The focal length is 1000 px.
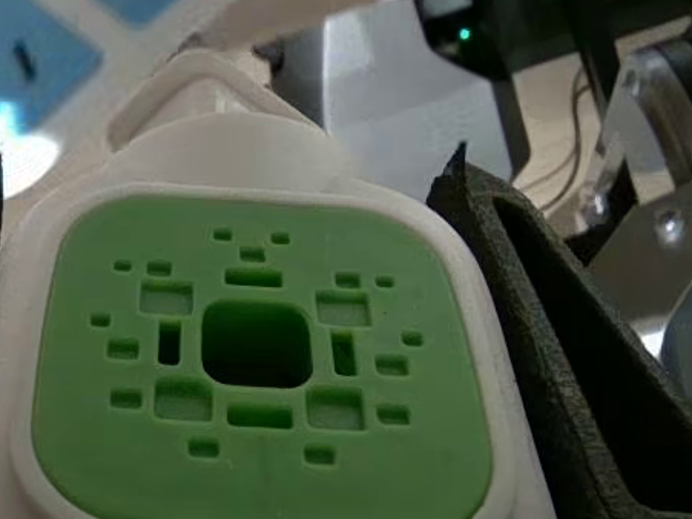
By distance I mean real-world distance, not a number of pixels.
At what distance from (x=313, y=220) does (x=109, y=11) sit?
9.3cm

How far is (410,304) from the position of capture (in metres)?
0.086

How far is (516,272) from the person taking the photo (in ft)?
0.328

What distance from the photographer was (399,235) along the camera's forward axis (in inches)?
3.62

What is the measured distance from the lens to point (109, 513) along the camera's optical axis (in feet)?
0.225

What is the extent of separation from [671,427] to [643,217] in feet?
1.042

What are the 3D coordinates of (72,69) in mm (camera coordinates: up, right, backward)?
(34, -49, -174)

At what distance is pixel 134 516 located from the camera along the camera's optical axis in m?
0.069

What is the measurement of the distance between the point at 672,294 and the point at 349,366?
12.14 inches

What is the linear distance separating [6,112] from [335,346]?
11.7cm

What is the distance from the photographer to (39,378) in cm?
7.5

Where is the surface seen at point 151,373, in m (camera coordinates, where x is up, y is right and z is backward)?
(-0.009, -0.015, -0.077)

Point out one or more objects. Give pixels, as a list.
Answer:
- green vented cap (253, 370)

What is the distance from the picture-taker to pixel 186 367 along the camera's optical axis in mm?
78

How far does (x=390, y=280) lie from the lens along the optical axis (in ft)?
0.288
